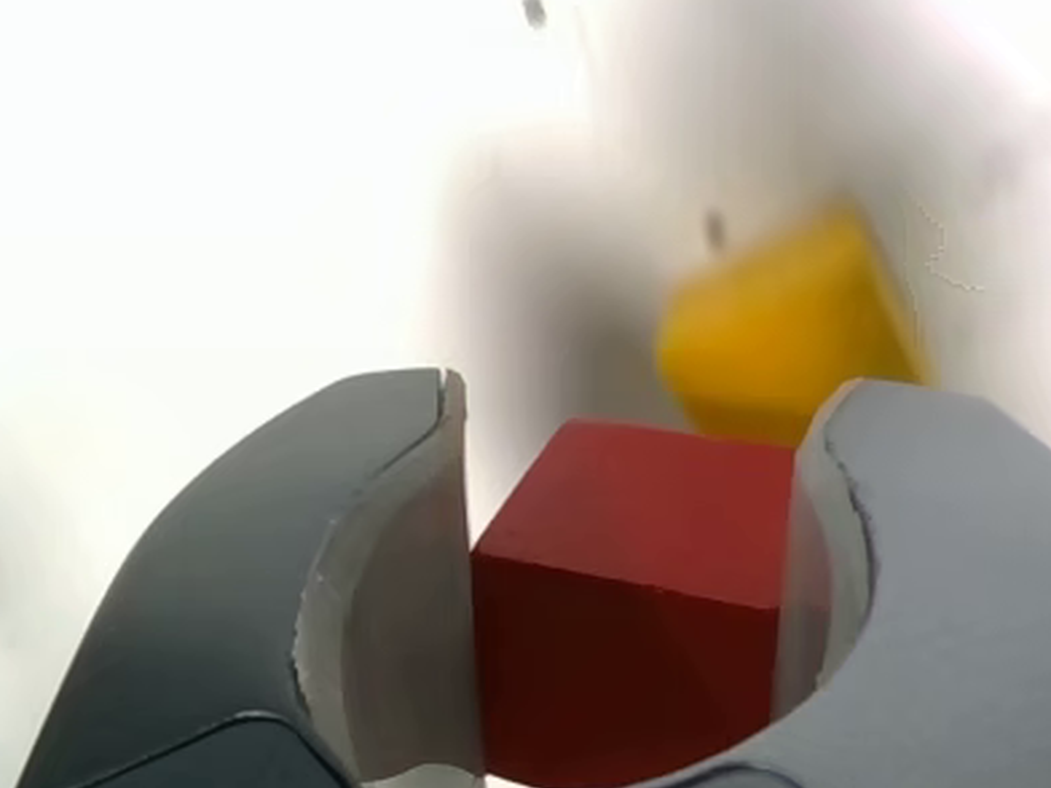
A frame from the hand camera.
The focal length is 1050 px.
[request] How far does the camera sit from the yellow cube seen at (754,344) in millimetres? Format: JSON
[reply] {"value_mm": 185}
